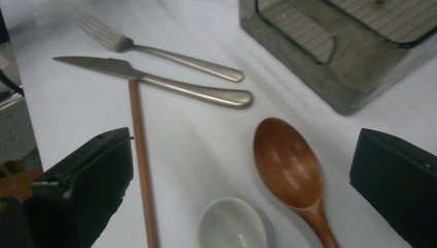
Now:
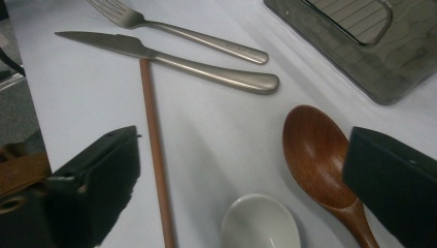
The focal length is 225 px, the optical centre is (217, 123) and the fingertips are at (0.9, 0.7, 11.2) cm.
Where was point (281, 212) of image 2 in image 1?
[250, 212]
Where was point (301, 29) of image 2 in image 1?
[272, 50]
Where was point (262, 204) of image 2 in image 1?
[234, 205]
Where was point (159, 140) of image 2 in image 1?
[144, 152]
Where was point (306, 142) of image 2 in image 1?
[275, 150]
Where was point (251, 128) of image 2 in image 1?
[228, 139]
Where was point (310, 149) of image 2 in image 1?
[279, 156]
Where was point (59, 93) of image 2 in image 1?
[55, 112]
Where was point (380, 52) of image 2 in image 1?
[336, 70]
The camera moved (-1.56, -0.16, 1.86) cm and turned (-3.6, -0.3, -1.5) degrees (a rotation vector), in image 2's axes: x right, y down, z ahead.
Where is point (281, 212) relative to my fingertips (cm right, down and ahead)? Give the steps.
Match in image 1: (250, 212)
Lens distortion: small
With the camera's turn undone = (250, 212) rotated by (3.6, 0.3, 1.5) degrees = (248, 197)
Disparity in x = 248 − 281 = -33 px
Pixels from centre = 248 − 217 = 31 px
Depth = (focal length × move right − pixels from centre × move ahead) ÷ disparity = (225 × (-1.56) − 31 × 1.86) ÷ (-33) = (-351 − 57.66) ÷ (-33) = -408.66 ÷ (-33) = 12.4 cm
Right of the camera = (x − centre x) × depth ÷ focal length = (281 − 217) × 12.4 ÷ 225 = 3.5 cm
Down from the camera = (y − centre y) × depth ÷ focal length = (212 − 123) × 12.4 ÷ 225 = 4.9 cm
From the fingertips = (right, down, depth) − fingertips = (3.5, 4.9, 12.4) − (0.9, 0.7, 11.2) = (2.6, 4.2, 1.2) cm
If I closed now, would that point be between the fingertips? no
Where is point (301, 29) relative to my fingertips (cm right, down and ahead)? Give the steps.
Match in image 1: (272, 50)
Lens distortion: small
With the camera's turn undone = (272, 50) rotated by (3.6, 0.3, 1.5) degrees = (277, 35)
Disparity in x = 277 − 301 = -24 px
Pixels from centre = 277 − 217 = 60 px
Depth = (focal length × move right − pixels from centre × move ahead) ÷ disparity = (225 × (-1.56) − 60 × 1.86) ÷ (-24) = (-351 − 111.6) ÷ (-24) = -462.6 ÷ (-24) = 19.3 cm
Right of the camera = (x − centre x) × depth ÷ focal length = (301 − 217) × 19.3 ÷ 225 = 7.2 cm
Down from the camera = (y − centre y) × depth ÷ focal length = (29 − 123) × 19.3 ÷ 225 = -8.1 cm
From the fingertips = (right, down, depth) − fingertips = (7.2, -8.1, 19.3) − (0.9, 0.7, 11.2) = (6.3, -8.8, 8.1) cm
If I closed now, would that point be between the fingertips? no
